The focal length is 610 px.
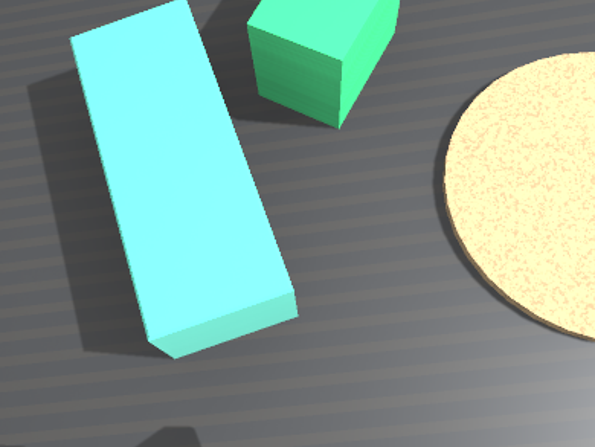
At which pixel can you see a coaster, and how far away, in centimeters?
(592, 196), 21.1 centimeters

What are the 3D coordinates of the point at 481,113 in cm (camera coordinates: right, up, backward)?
(6.4, 3.9, -22.3)

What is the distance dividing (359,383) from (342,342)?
0.045 ft

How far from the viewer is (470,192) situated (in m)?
0.21

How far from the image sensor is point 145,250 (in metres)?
0.18

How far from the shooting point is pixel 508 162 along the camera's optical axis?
0.710ft

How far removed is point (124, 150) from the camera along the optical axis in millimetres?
188

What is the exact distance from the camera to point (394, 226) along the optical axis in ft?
0.70

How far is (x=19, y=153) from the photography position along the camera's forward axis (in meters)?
0.23

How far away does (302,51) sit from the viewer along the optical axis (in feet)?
0.64

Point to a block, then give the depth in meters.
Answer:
(327, 22), 0.193 meters

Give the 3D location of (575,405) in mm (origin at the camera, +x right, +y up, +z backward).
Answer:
(81, -54, -193)

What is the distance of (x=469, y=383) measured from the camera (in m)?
0.20
